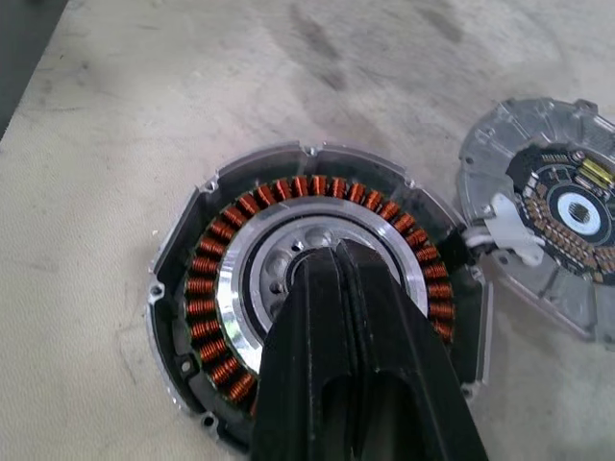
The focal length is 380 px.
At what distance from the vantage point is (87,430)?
0.11 metres

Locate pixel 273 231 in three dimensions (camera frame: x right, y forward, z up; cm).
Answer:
(-0.9, 11.5, -0.1)

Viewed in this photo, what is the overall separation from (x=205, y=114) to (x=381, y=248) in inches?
3.91

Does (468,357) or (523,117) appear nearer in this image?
(468,357)

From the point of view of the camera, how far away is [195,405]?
91mm

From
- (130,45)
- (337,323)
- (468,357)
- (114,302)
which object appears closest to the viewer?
(337,323)

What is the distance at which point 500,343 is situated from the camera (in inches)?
5.26

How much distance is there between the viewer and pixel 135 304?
124 mm

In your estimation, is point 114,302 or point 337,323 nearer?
point 337,323

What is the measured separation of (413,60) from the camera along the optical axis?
201mm

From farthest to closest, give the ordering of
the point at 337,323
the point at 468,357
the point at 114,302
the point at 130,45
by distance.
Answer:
the point at 130,45 > the point at 114,302 > the point at 468,357 > the point at 337,323

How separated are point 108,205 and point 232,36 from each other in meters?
0.11

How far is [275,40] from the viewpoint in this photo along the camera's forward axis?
19.2 centimetres

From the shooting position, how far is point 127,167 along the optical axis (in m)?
0.15

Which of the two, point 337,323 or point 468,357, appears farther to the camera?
point 468,357

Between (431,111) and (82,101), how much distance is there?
0.16 meters

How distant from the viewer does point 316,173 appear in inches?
5.13

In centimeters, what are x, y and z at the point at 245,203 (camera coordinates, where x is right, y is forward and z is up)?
(-1.8, 11.9, 0.8)

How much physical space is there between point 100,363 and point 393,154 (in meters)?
0.14

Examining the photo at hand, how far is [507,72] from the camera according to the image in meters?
0.21

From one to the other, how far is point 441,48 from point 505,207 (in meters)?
0.13

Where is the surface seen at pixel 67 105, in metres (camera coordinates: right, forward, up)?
(-0.099, 0.157, 0.053)

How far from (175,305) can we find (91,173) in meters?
0.07
